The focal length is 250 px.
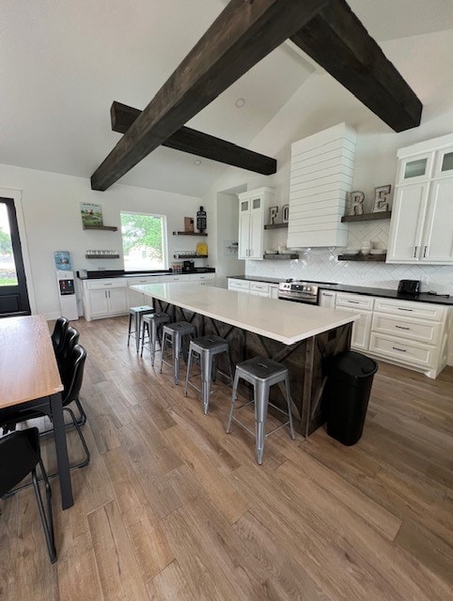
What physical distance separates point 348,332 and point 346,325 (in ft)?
0.29

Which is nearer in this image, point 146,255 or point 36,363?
point 36,363

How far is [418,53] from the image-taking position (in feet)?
9.64

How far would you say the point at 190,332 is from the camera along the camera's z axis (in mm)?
2707

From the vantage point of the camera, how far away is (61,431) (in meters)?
1.30

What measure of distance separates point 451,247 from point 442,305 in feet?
2.20

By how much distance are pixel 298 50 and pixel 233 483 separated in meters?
5.02

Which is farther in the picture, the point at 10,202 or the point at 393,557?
the point at 10,202

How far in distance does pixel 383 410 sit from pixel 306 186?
325cm

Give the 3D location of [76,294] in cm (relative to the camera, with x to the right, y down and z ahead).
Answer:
(-314, -13, 521)

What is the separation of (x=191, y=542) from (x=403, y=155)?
4.02 metres

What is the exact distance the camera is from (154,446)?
1823 millimetres

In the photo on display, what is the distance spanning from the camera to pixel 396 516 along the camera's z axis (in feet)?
4.42

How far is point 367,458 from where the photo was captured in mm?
1717

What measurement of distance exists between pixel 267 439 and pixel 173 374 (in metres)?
1.39

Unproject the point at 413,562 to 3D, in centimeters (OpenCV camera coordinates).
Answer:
(86, 121, 115)

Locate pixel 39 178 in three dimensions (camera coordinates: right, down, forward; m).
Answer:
(-3.50, -2.27, 4.64)

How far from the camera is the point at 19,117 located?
11.5ft

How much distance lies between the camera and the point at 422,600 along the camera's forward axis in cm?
102

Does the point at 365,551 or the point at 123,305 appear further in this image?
the point at 123,305

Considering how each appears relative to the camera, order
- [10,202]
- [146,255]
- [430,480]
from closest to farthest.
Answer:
[430,480] → [10,202] → [146,255]

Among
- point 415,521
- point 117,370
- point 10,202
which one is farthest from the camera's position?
point 10,202

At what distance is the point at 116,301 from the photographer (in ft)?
17.3
